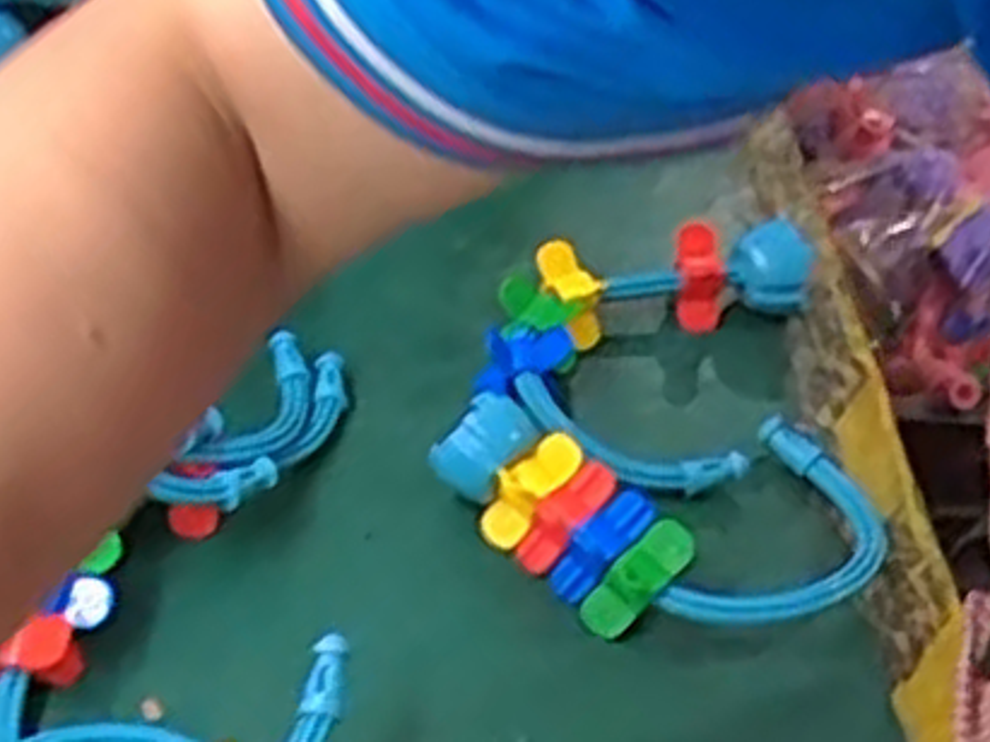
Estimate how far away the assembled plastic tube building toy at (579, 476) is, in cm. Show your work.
Endpoints: (431, 467), (842, 467)
Actual span ≈ 19.2 cm
Span in pixels = 842 − 431 = 411 px
Focal length ≈ 1520 px
Distance = focal length × actual span / span in pixels = 1520 × 19.2 / 411 = 71.0 cm
